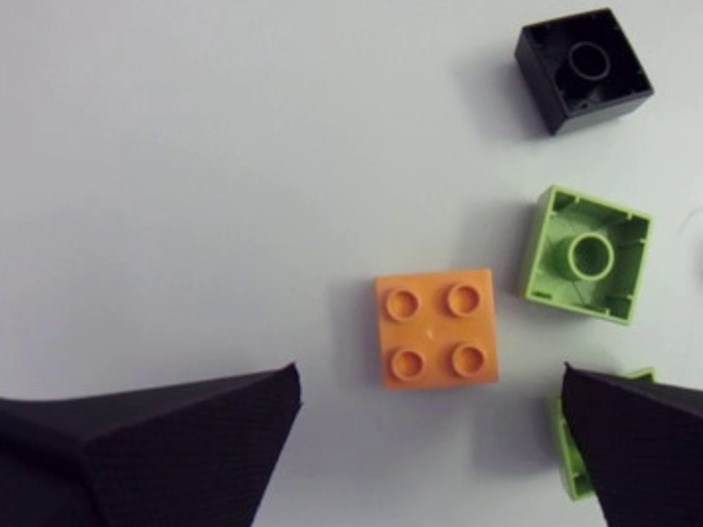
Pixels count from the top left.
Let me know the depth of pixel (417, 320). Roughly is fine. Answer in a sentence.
Pixel (417, 320) is at a depth of 12 centimetres.
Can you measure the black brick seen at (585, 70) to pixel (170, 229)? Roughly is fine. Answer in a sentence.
The actual distance between the black brick seen at (585, 70) and pixel (170, 229) is close to 15 centimetres.
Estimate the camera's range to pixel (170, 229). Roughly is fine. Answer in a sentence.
In this image, the depth of pixel (170, 229) is roughly 15 centimetres.
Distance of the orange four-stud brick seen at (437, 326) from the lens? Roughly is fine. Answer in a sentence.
In camera coordinates, the orange four-stud brick seen at (437, 326) has a depth of 11 centimetres.
